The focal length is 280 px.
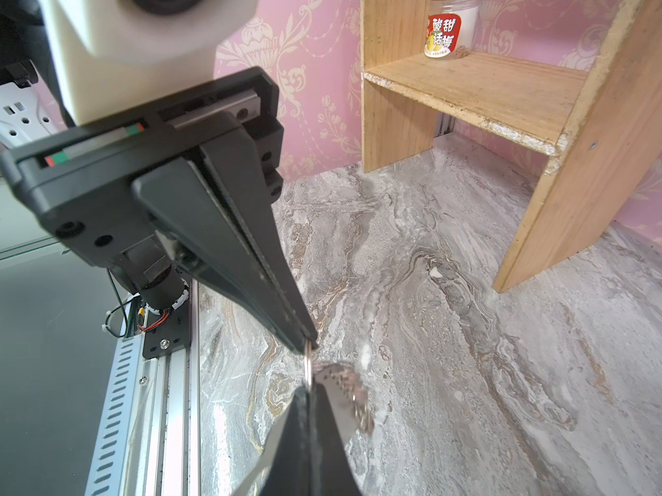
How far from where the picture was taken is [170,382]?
378mm

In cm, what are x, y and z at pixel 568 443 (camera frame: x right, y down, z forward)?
(24.2, 18.8, 31.2)

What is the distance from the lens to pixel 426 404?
0.343m

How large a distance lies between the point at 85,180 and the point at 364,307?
0.393 metres

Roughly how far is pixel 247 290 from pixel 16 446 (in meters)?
0.498

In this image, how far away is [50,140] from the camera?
0.265ft

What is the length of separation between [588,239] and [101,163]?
1.976ft

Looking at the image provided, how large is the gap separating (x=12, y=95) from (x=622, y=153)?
67.8cm

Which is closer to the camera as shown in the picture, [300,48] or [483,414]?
[483,414]

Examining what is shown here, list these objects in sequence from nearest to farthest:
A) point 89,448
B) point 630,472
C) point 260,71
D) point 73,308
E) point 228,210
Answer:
point 228,210
point 260,71
point 630,472
point 89,448
point 73,308

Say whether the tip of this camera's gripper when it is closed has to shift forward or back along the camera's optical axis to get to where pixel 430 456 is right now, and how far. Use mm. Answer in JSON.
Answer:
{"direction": "forward", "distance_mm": 214}

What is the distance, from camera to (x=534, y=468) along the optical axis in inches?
11.78

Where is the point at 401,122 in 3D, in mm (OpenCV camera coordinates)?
(159, -272, 652)

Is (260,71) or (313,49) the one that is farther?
(313,49)

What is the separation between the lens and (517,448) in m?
0.311

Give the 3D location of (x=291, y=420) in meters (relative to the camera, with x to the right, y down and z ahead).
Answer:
(-0.011, 0.044, 0.077)

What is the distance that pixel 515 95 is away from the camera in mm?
382

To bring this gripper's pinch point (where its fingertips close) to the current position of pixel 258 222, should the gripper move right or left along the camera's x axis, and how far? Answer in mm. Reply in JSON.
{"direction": "left", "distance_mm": 18}

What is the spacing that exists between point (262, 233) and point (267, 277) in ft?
0.050

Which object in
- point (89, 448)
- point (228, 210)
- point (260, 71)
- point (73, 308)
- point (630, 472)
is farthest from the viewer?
point (73, 308)

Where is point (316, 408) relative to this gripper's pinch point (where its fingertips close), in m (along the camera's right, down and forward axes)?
(0.004, -0.006, -0.015)

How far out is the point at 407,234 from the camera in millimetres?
537

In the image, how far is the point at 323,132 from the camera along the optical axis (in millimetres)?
724

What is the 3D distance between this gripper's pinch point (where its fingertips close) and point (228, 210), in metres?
0.068

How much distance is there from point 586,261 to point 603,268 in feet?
0.069

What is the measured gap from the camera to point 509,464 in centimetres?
30.2

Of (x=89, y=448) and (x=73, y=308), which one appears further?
(x=73, y=308)
